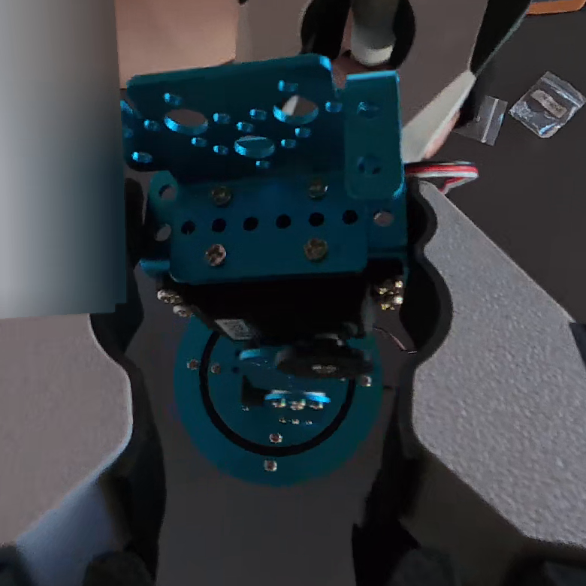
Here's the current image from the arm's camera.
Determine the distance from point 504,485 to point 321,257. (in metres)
0.06 m.
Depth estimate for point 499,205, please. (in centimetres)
47 cm.
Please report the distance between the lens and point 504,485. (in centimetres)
7 cm.
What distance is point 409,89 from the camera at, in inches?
7 in.
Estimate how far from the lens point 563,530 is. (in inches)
3 in.
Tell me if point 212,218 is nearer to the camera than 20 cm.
Yes.
